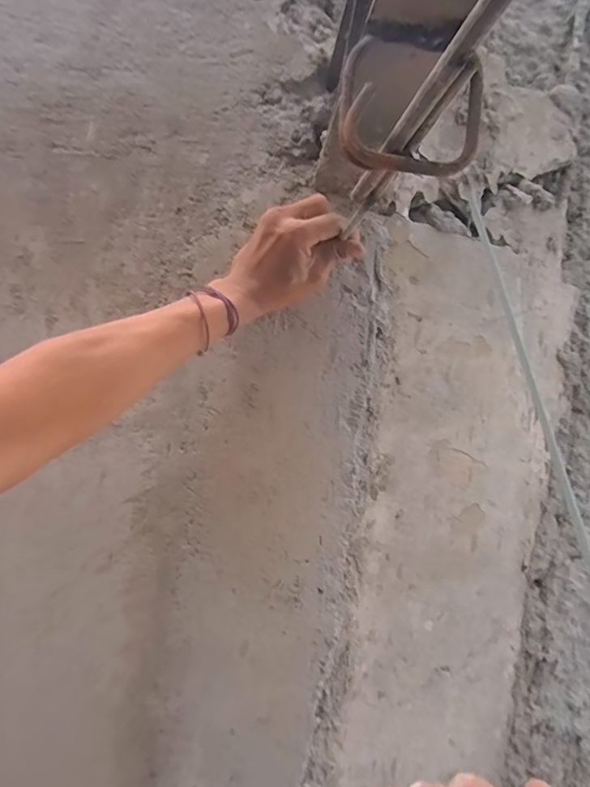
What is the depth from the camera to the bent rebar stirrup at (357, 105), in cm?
27.1
